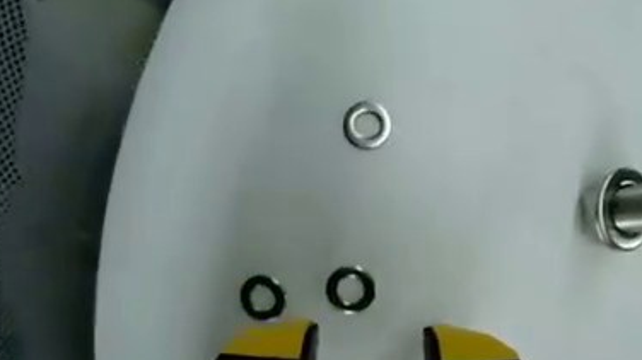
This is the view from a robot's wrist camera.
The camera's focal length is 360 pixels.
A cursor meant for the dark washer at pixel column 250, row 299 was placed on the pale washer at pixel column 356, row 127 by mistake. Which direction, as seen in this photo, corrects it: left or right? left
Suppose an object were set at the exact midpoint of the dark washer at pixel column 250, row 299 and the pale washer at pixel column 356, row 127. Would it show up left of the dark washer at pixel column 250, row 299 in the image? no
